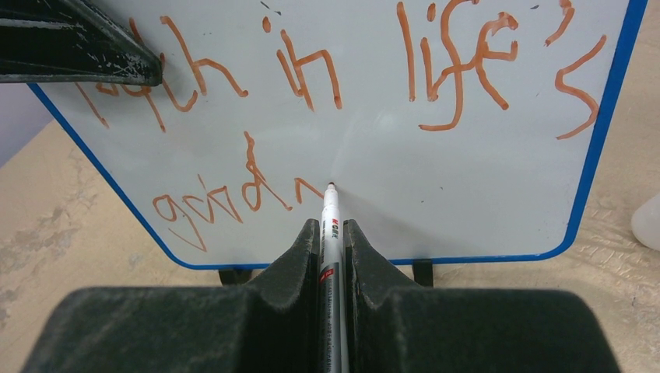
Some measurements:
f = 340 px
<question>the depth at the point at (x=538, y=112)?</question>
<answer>161 millimetres</answer>
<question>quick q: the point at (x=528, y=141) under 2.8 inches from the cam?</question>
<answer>no</answer>
